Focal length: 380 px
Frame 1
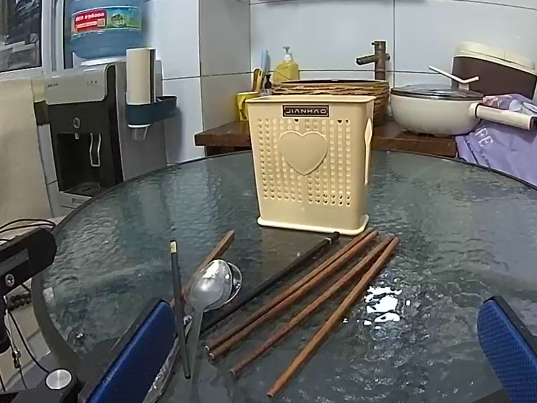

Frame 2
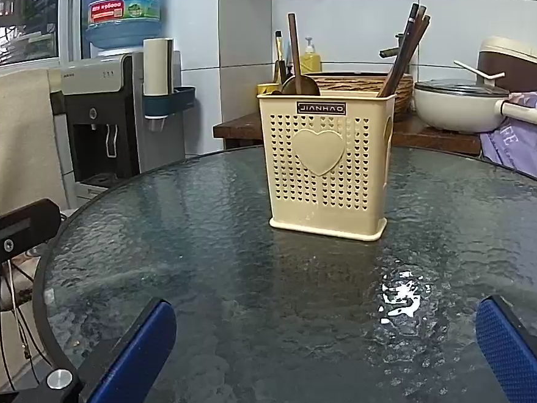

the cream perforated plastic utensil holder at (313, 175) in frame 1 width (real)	13.8 centimetres
